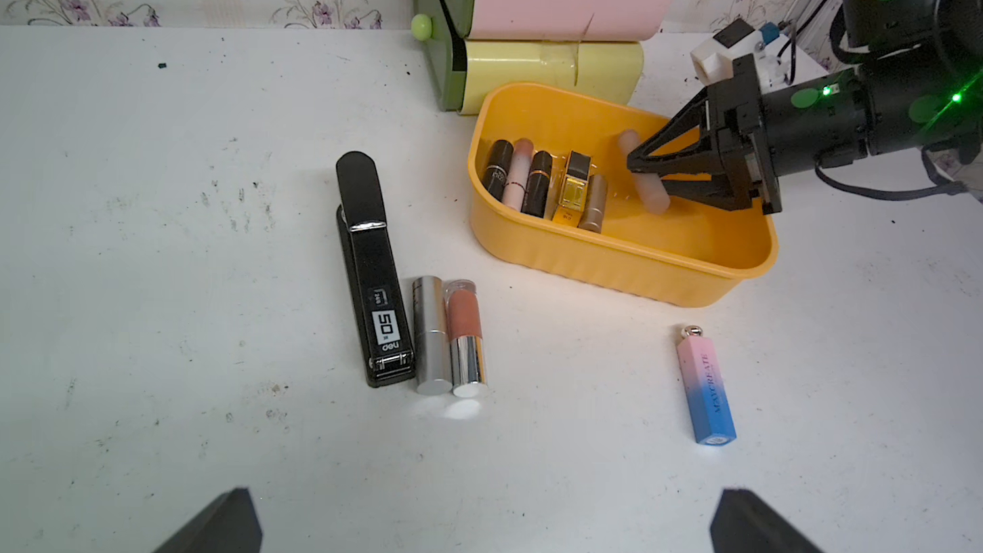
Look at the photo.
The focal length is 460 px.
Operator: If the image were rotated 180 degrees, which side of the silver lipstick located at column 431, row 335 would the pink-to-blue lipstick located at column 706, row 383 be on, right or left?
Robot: left
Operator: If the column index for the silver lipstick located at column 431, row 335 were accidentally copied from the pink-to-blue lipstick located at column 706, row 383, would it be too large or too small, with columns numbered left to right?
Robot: too large
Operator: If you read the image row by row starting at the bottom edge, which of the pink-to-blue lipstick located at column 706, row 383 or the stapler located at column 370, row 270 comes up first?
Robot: the pink-to-blue lipstick
